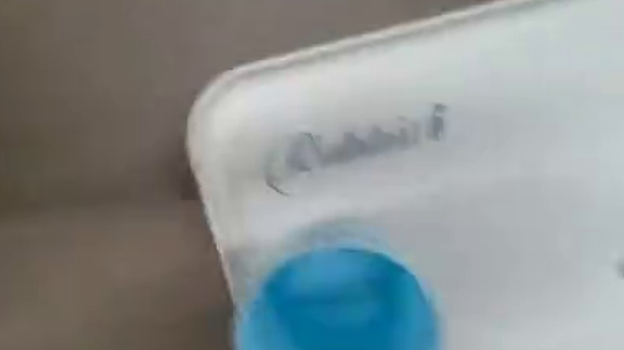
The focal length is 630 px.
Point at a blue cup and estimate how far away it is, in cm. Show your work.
Position in the image: (339, 324)
Endpoints: (235, 339), (439, 339)
Size in pixels = 439 − 235 = 204 px
Real size ≈ 7.6 cm
Distance from the camera = focal length × real size ÷ size in pixels = 630 × 7.6 ÷ 204 = 23.5 cm
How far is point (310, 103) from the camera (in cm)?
28.7
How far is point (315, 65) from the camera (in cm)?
28.2
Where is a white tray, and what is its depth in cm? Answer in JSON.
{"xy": [585, 139], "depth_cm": 29.6}
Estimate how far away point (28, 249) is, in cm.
30.3
